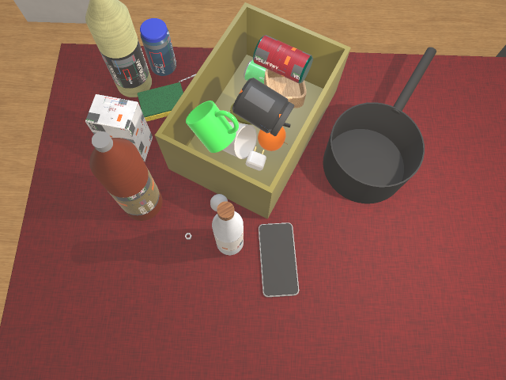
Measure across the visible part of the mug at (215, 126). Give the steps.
True size ≈ 10.7 cm
Edge pixels: (198, 106), (230, 143)
Size in pixels = √((230 − 198)² + (143 − 106)²) = 49 px
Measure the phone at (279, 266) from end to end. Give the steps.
True size ≈ 15.9 cm
Edge pixels: (276, 223), (281, 296)
Size in pixels = √((281 − 276)² + (296 − 223)²) = 73 px
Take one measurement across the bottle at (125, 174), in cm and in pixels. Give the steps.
True size ≈ 8.6 cm
Edge pixels: (106, 190), (142, 160)
Size in pixels = √((142 − 106)² + (190 − 160)²) = 47 px
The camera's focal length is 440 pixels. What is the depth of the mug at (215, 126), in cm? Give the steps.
Distance = focal length × true size ÷ size in pixels = 440 × 10.7 ÷ 49 = 96.1 cm
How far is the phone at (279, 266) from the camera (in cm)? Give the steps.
Distance = focal length × true size ÷ size in pixels = 440 × 15.9 ÷ 73 = 95.8 cm
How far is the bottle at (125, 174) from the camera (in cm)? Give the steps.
Distance = focal length × true size ÷ size in pixels = 440 × 8.6 ÷ 47 = 80.5 cm
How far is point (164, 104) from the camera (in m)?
1.06
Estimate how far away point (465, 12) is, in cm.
234.4
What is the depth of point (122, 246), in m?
0.96
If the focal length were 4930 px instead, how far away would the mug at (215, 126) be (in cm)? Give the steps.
Distance = focal length × true size ÷ size in pixels = 4930 × 10.7 ÷ 49 = 1076.6 cm
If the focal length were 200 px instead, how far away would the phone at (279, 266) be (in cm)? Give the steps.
Distance = focal length × true size ÷ size in pixels = 200 × 15.9 ÷ 73 = 43.6 cm
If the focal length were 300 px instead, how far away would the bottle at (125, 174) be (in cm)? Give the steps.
Distance = focal length × true size ÷ size in pixels = 300 × 8.6 ÷ 47 = 54.9 cm
